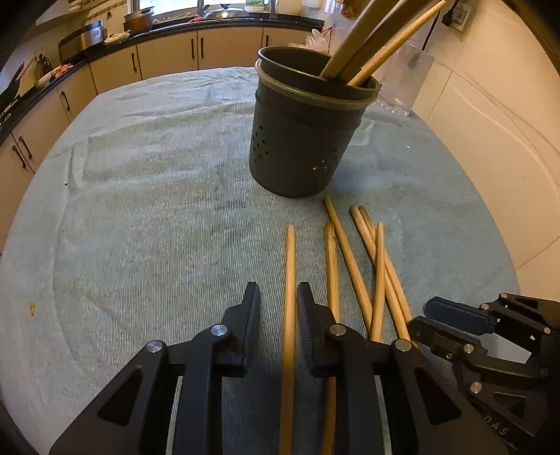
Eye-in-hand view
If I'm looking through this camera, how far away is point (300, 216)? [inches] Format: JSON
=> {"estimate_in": 6.3}
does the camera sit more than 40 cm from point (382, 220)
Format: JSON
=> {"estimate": false}
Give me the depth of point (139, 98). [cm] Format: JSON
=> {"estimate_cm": 24.3}
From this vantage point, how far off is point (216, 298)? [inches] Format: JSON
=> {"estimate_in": 4.8}
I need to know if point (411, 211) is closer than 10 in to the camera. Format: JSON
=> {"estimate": true}
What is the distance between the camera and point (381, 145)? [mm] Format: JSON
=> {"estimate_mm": 236}
